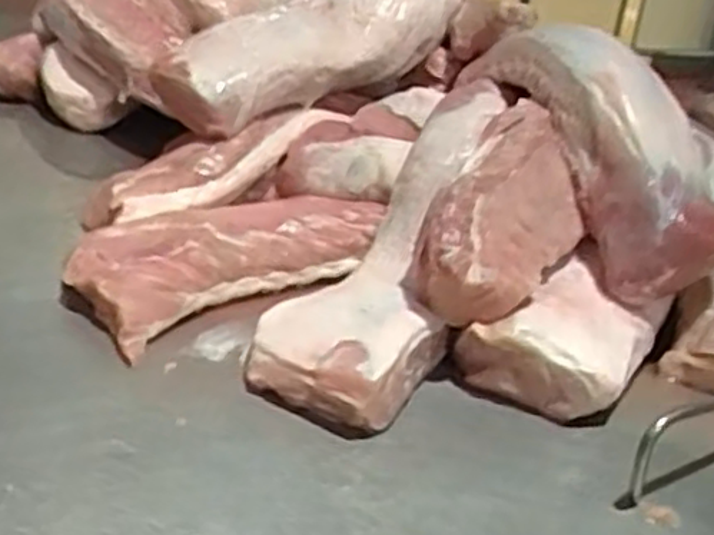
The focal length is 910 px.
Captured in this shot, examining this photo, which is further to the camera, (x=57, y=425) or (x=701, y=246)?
(x=701, y=246)

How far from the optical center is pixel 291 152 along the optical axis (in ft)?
3.24

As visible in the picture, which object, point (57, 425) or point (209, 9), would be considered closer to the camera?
point (57, 425)

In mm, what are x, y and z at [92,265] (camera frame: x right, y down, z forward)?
(-231, -2, 786)

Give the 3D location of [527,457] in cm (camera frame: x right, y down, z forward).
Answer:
(13.3, 14.9, 72.2)

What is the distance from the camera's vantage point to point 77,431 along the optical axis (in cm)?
66.2

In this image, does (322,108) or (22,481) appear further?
(322,108)

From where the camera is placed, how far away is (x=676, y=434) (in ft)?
2.45

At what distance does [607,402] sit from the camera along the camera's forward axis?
0.75 m

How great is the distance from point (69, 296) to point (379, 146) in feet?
1.18

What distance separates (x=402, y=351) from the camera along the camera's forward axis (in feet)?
2.35

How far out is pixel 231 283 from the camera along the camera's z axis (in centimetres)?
83.5

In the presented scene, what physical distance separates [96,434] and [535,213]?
0.41m

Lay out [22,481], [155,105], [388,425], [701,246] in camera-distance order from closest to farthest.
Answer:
[22,481], [388,425], [701,246], [155,105]

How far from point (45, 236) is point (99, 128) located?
0.25 metres

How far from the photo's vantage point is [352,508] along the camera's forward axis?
2.102 ft

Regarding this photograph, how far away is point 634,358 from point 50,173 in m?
0.67

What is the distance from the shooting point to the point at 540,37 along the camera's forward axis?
96.8 cm

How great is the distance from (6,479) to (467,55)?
30.72 inches

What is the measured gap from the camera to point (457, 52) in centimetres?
115.4

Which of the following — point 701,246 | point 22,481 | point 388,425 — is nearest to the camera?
point 22,481

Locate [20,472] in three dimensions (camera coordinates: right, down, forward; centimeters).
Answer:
(-23.1, 14.1, 61.8)

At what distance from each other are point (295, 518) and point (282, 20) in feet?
1.98
